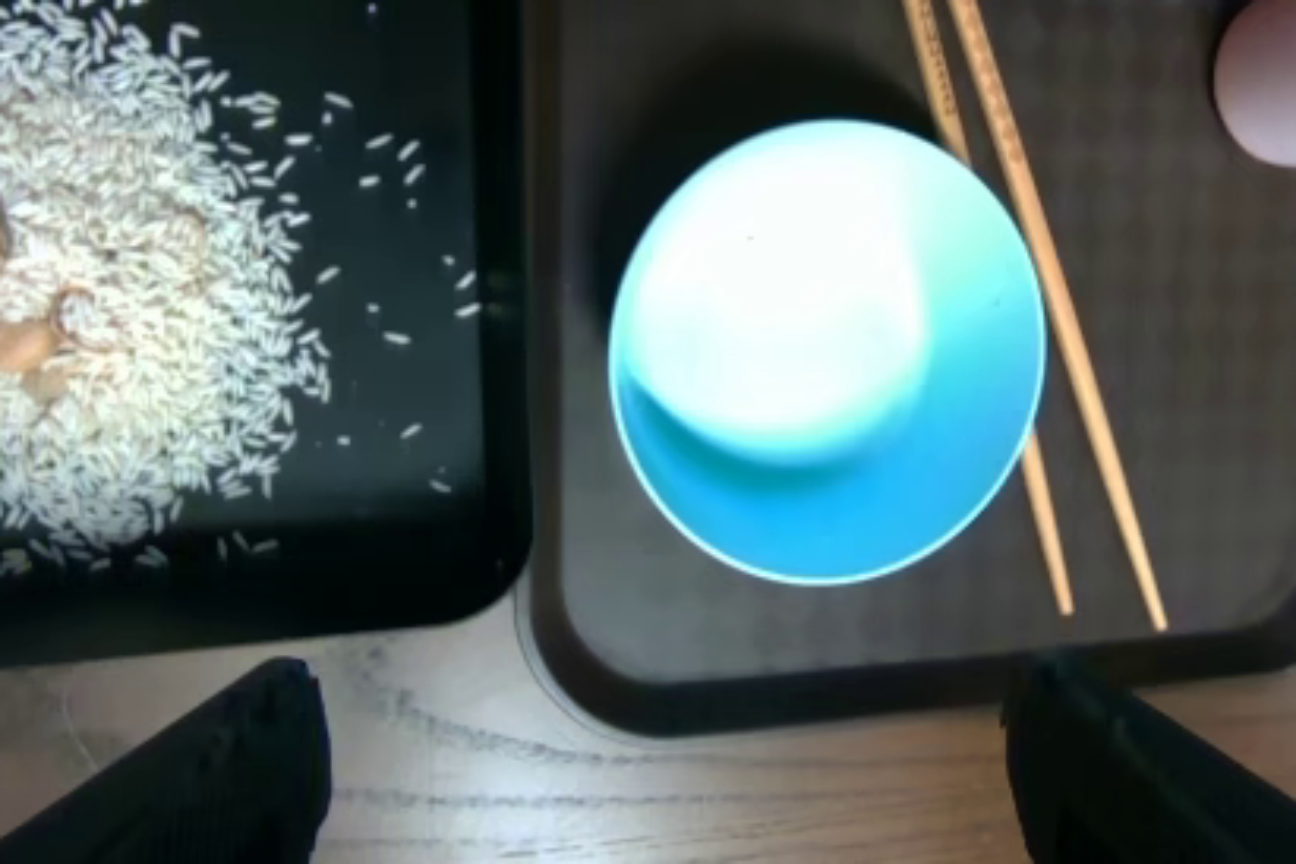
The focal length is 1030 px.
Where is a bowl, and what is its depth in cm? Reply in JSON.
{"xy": [830, 313], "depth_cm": 30.9}
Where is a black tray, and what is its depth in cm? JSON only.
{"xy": [405, 553], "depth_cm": 29.0}
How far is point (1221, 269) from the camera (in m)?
0.345
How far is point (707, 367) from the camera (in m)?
0.303
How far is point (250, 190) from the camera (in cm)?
27.1
